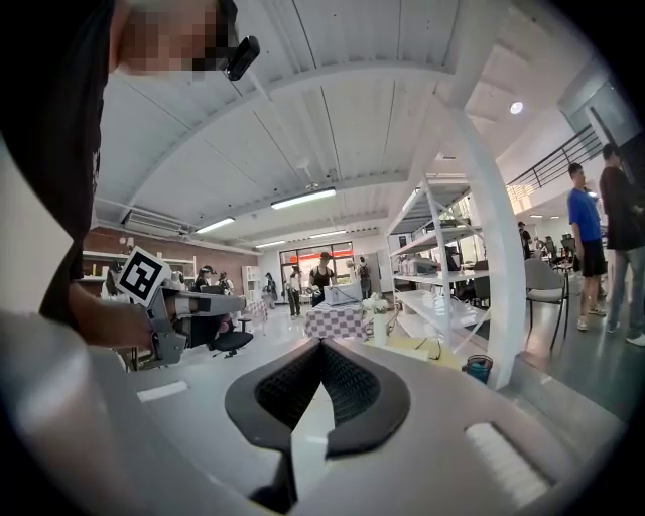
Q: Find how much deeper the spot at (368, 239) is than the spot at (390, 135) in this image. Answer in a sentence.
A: Subtracting the depth of the spot at (390, 135) from that of the spot at (368, 239) gives 3.34 m.
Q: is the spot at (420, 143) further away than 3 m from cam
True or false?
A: False
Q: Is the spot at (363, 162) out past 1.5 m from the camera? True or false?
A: True
